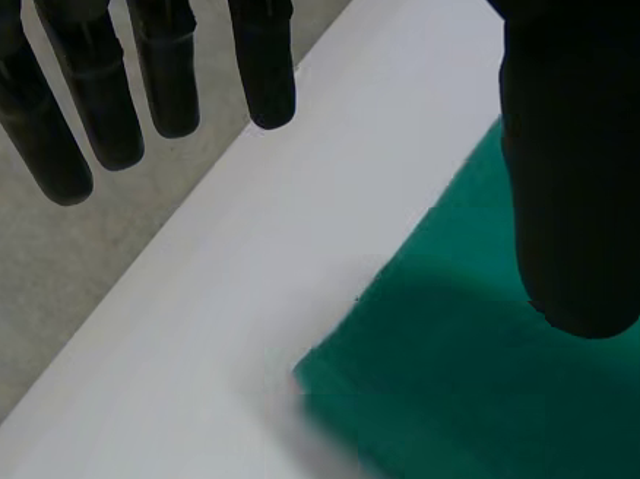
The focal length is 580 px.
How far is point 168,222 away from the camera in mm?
626

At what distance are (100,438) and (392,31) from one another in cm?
40.9

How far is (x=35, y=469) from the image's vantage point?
427mm

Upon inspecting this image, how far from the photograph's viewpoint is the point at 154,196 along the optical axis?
62.7 centimetres

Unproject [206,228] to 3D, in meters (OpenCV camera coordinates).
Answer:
(-0.104, -0.010, 0.521)

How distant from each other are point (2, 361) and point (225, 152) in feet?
1.099

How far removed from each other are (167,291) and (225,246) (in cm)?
7.3

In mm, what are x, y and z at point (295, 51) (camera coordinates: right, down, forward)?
(-29, -213, 671)

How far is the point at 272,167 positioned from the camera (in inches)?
20.10

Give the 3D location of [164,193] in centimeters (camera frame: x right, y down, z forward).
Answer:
(-17.4, -5.1, 63.1)

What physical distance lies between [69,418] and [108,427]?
0.091m

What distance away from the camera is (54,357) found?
602 millimetres

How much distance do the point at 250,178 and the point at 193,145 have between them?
14.0cm

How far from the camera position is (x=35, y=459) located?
0.441 m

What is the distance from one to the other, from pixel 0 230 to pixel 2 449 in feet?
0.729

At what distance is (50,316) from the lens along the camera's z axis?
1.960 ft

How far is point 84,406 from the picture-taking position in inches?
17.44

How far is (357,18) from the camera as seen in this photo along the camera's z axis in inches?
24.53
